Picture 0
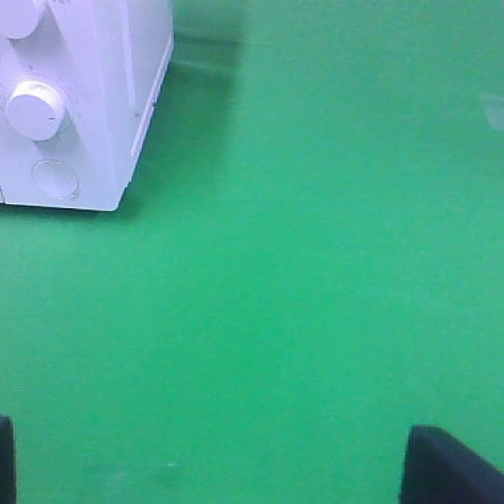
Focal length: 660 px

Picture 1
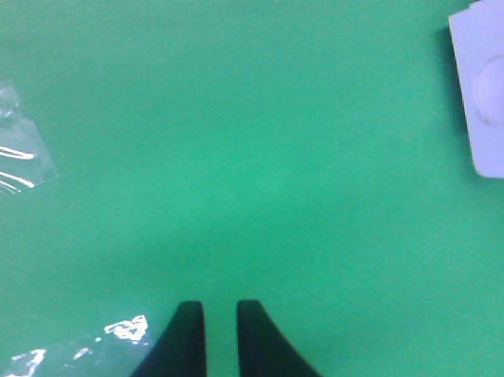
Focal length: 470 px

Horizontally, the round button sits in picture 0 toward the left.
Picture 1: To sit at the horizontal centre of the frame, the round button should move left.
